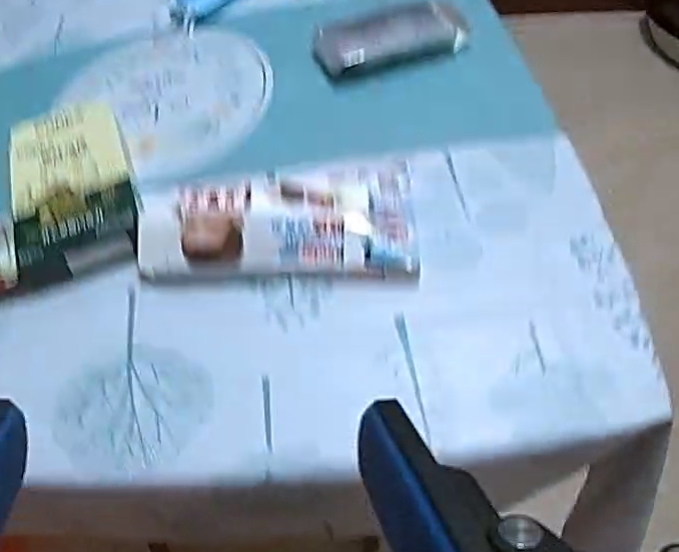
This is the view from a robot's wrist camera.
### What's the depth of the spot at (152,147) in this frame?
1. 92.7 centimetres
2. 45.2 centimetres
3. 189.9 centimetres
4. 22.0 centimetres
2. 45.2 centimetres

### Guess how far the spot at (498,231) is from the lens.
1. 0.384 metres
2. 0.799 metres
1. 0.384 metres

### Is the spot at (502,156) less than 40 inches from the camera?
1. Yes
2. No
1. Yes

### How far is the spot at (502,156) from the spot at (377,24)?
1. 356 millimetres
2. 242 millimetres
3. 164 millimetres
3. 164 millimetres

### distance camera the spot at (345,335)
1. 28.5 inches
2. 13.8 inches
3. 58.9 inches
2. 13.8 inches

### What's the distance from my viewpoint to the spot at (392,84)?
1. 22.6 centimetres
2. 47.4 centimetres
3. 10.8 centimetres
2. 47.4 centimetres

